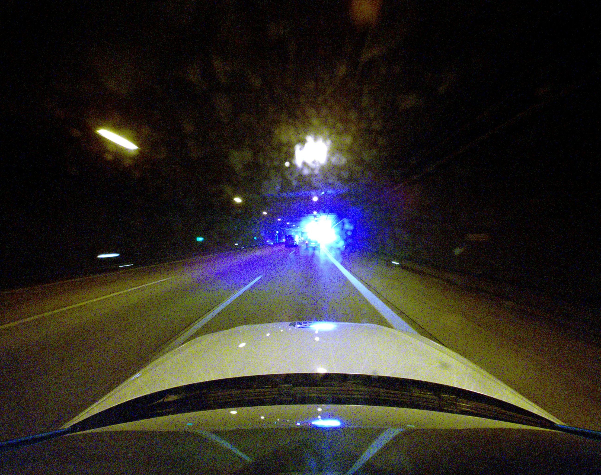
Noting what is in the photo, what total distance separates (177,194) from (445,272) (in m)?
17.2

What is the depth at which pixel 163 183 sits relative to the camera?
43.9 feet

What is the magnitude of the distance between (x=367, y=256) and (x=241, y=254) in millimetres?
11176

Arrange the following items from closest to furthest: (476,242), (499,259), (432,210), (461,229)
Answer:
(499,259), (476,242), (461,229), (432,210)

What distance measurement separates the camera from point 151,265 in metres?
13.1

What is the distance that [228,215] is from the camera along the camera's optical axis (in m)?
29.7

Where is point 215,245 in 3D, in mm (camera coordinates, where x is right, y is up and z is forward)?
(-10047, -1035, 25494)

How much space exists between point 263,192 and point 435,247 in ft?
41.0

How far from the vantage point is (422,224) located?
10.5 m

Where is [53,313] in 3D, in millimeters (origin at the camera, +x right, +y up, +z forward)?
(-5271, -1597, 4717)

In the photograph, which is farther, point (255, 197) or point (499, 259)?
point (255, 197)

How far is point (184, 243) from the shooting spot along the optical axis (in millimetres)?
19373

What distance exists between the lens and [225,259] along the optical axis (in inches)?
647

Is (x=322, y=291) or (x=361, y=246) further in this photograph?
(x=361, y=246)

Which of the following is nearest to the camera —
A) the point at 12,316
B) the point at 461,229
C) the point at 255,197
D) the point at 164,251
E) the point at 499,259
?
the point at 12,316

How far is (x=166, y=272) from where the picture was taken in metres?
10.2

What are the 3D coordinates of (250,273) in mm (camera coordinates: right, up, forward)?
(-2332, -1585, 9622)

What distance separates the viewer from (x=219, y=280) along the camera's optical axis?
8.15 meters

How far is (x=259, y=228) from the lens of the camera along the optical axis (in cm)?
4507

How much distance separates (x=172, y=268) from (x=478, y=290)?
41.7ft

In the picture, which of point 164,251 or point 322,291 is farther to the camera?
point 164,251

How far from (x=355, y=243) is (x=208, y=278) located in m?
21.5

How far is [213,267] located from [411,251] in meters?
10.4
